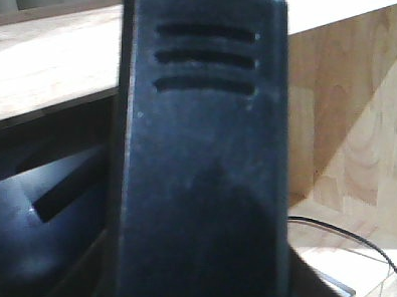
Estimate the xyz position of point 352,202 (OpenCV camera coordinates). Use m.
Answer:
(0.221, 0.077, 0.721)

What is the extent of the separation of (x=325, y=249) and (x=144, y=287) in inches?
24.38

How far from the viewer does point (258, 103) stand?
9.0cm

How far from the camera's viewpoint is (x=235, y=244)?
0.09 meters

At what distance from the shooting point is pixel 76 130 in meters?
0.61

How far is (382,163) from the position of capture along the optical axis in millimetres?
659

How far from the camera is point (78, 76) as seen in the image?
27.0 cm

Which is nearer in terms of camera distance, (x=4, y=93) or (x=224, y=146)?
(x=224, y=146)

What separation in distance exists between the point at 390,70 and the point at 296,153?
22.0 cm

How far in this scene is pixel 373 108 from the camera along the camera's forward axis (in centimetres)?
64.0

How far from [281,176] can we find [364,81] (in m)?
0.59

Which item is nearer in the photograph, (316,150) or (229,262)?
(229,262)

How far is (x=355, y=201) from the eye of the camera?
2.352 feet

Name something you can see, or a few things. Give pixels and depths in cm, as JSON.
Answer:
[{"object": "small black stapler", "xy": [196, 149], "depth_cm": 8.8}]

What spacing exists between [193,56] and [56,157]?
527mm

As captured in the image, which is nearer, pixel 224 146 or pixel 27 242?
pixel 224 146

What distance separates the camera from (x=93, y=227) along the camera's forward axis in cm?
61.3

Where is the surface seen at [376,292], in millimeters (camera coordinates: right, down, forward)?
(219, 178, 623)
